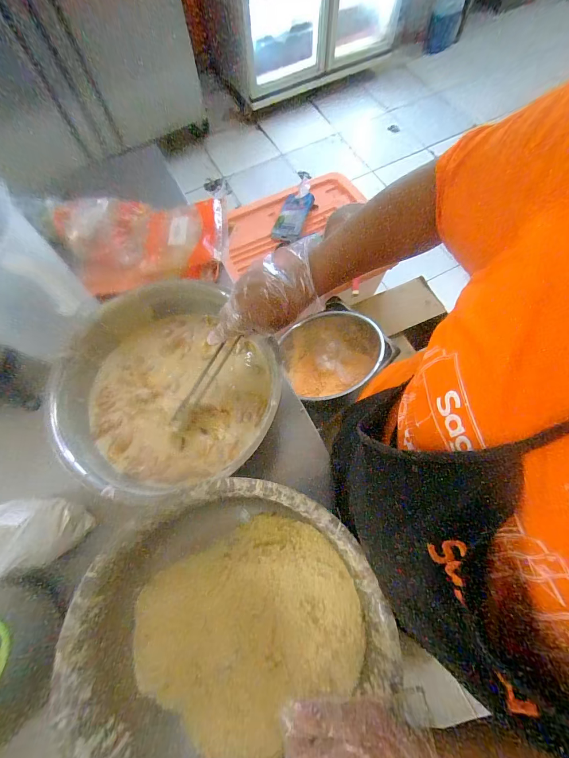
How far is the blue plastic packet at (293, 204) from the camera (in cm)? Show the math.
Edges: (309, 174), (279, 244)
Physical size ≈ 29.3 cm
Size in pixels = sqrt((309 - 279)^2 + (244 - 174)^2) = 76 px
Focal length ≈ 320 px
Distance = focal length * physical size / size in pixels = 320 * 29.3 / 76 = 123.4 cm
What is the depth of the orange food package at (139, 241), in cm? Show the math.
Edges: (56, 235), (228, 233)
Physical size ≈ 37.6 cm
Size in pixels = sqrt((228 - 56)^2 + (235 - 233)^2) = 172 px
Distance = focal length * physical size / size in pixels = 320 * 37.6 / 172 = 70.0 cm
